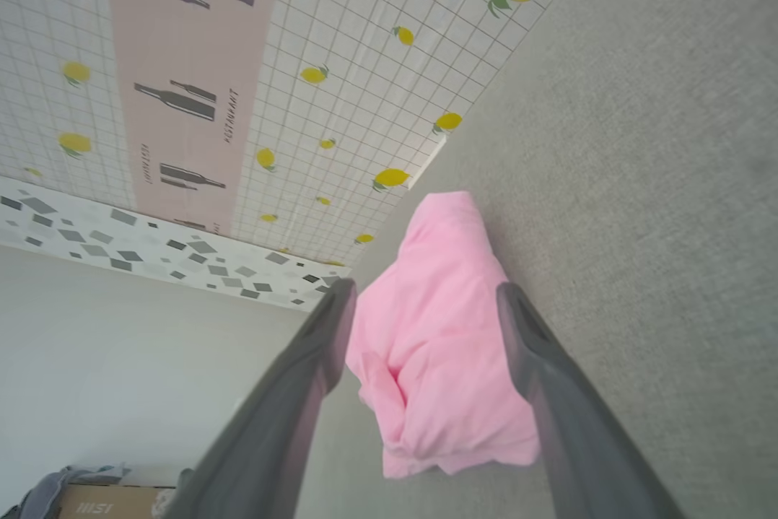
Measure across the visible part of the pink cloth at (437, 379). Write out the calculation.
Real span ≈ 14.6 cm
Opposite edges: (408, 229), (456, 471)
Apparent span = √((456 − 408)² + (471 − 229)²) = 247 px
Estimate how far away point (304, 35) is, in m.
0.749
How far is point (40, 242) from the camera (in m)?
1.424
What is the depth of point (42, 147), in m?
1.006
